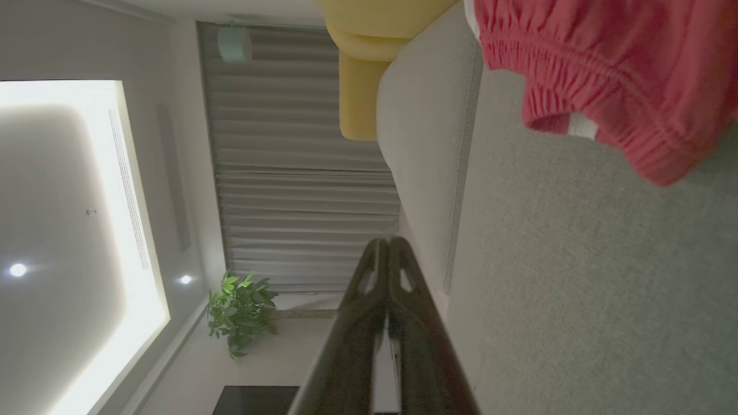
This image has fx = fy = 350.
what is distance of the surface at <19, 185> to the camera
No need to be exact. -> 1.7 m
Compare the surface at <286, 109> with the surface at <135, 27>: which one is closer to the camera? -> the surface at <135, 27>
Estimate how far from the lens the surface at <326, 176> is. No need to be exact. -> 3.8 m
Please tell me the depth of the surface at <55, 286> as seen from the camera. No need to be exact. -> 1.9 m
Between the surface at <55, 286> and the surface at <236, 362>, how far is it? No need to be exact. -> 1.6 m
